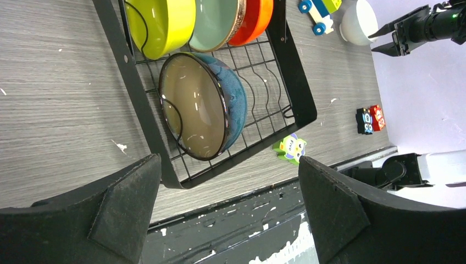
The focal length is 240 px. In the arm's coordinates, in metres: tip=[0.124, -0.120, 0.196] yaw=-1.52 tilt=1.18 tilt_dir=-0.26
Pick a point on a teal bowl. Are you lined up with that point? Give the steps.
Teal bowl: at (201, 89)
Spot straight below the gripper: (141, 172)
Error right in the picture: about 0.026 m
Error up in the picture: about 0.084 m
Picture right, in the arm's axes = (cos(yaw), sin(yaw)) = (cos(-1.52), sin(-1.52)) = (0.051, -0.999)
Picture up, in the arm's axes = (-sin(yaw), cos(yaw)) = (0.999, 0.051)
Move = error right * picture right + error up * picture up = 0.026 * (0.051, -0.999) + 0.084 * (0.999, 0.051) = (0.085, -0.022) m
New position = tip + move = (0.124, -0.120) + (0.085, -0.022) = (0.209, -0.142) m
Length of the move = sqrt(0.085^2 + (-0.022)^2) = 0.088 m
Lined up (within 0.02 m)? 0.088 >= 0.02, so no
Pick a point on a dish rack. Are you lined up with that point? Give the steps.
Dish rack: at (264, 61)
Spot straight below the gripper: (141, 172)
Error right in the picture: about 0.188 m
Error up in the picture: about 0.199 m
Picture right, in the arm's axes = (cos(yaw), sin(yaw)) = (cos(-1.52), sin(-1.52)) = (0.051, -0.999)
Picture up, in the arm's axes = (-sin(yaw), cos(yaw)) = (0.999, 0.051)
Move = error right * picture right + error up * picture up = 0.188 * (0.051, -0.999) + 0.199 * (0.999, 0.051) = (0.208, -0.178) m
New position = tip + move = (0.124, -0.120) + (0.208, -0.178) = (0.332, -0.298) m
Length of the move = sqrt(0.208^2 + (-0.178)^2) = 0.274 m
Lined up (within 0.02 m)? 0.274 >= 0.02, so no
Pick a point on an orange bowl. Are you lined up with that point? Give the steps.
Orange bowl: at (251, 25)
Spot straight below the gripper: (141, 172)
Error right in the picture: about 0.110 m
Error up in the picture: about 0.205 m
Picture right, in the arm's axes = (cos(yaw), sin(yaw)) = (cos(-1.52), sin(-1.52)) = (0.051, -0.999)
Picture up, in the arm's axes = (-sin(yaw), cos(yaw)) = (0.999, 0.051)
Move = error right * picture right + error up * picture up = 0.110 * (0.051, -0.999) + 0.205 * (0.999, 0.051) = (0.210, -0.099) m
New position = tip + move = (0.124, -0.120) + (0.210, -0.099) = (0.334, -0.219) m
Length of the move = sqrt(0.210^2 + (-0.099)^2) = 0.232 m
Lined up (within 0.02 m)? 0.232 >= 0.02, so no
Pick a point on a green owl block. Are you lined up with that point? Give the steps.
Green owl block: at (290, 148)
Spot straight below the gripper: (141, 172)
Error right in the picture: about 0.259 m
Error up in the picture: about 0.051 m
Picture right, in the arm's axes = (cos(yaw), sin(yaw)) = (cos(-1.52), sin(-1.52)) = (0.051, -0.999)
Picture up, in the arm's axes = (-sin(yaw), cos(yaw)) = (0.999, 0.051)
Move = error right * picture right + error up * picture up = 0.259 * (0.051, -0.999) + 0.051 * (0.999, 0.051) = (0.064, -0.256) m
New position = tip + move = (0.124, -0.120) + (0.064, -0.256) = (0.188, -0.376) m
Length of the move = sqrt(0.064^2 + (-0.256)^2) = 0.264 m
Lined up (within 0.02 m)? 0.264 >= 0.02, so no
